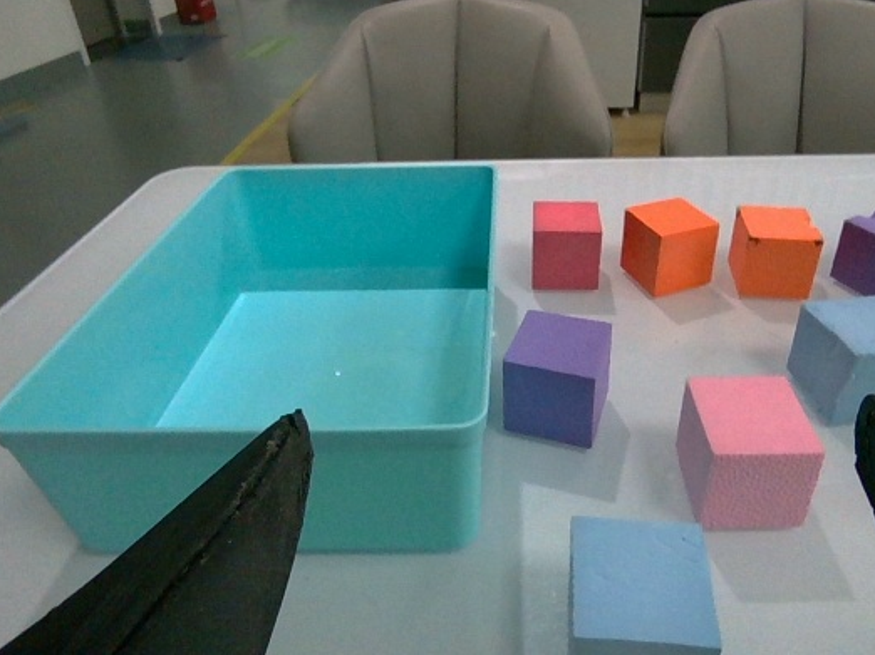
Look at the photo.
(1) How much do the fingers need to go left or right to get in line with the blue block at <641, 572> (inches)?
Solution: About 2.0 inches to the right, I think.
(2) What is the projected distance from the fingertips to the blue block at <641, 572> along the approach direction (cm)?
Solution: About 10.5 centimeters along the axis.
